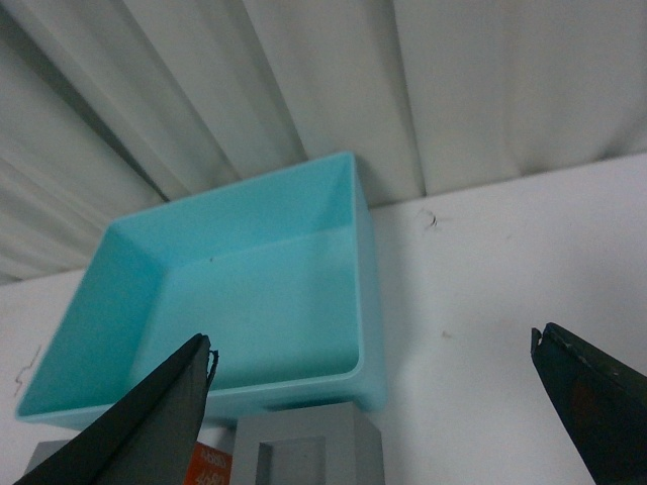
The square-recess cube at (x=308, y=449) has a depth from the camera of 182 millimeters.
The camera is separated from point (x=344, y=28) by 319 millimeters.
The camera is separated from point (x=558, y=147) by 415 millimeters.
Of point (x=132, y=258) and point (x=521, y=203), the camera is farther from point (x=132, y=258).
